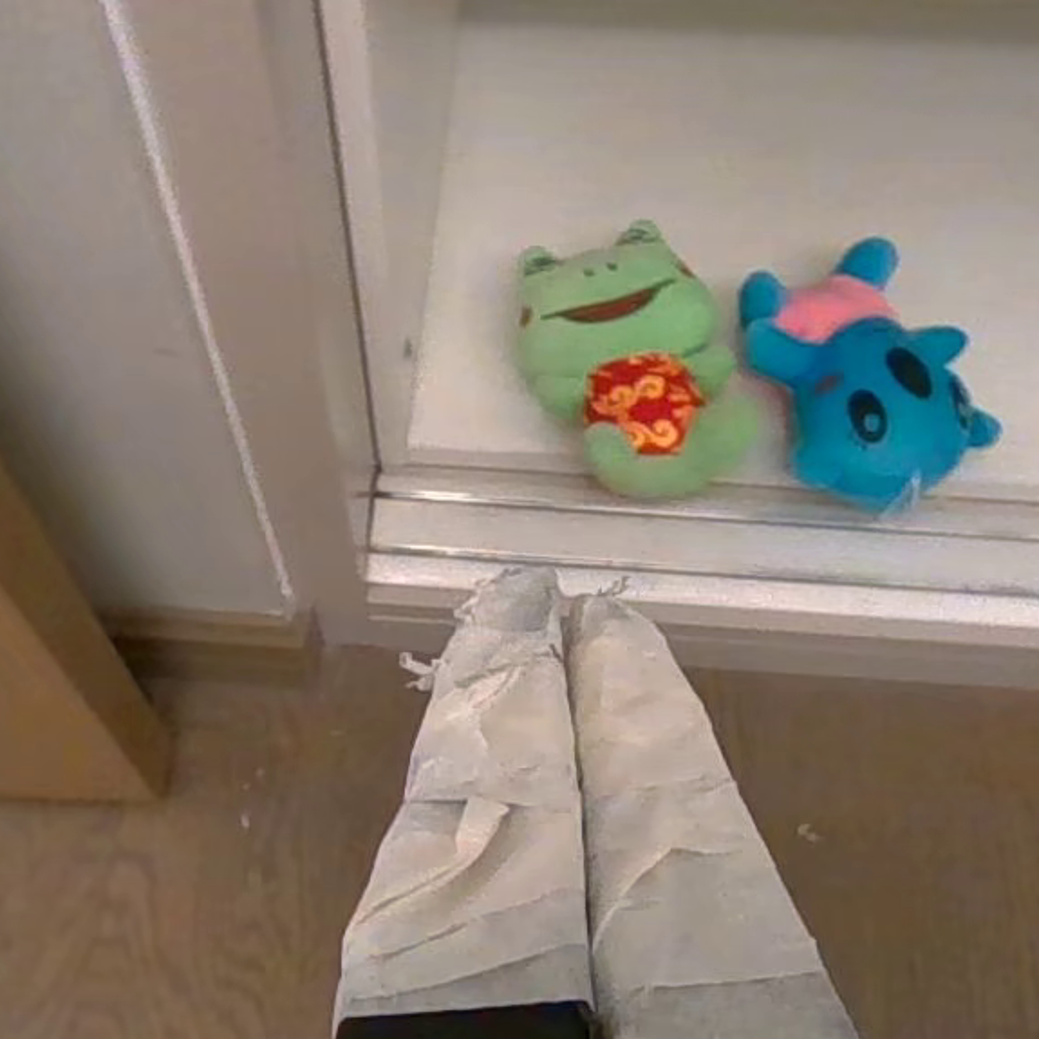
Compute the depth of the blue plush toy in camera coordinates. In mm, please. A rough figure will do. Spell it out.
Six hundred eighty-three millimetres

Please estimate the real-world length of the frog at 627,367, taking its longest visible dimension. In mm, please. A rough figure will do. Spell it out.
One hundred seventy millimetres

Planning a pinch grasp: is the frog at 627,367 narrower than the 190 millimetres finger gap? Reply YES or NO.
YES

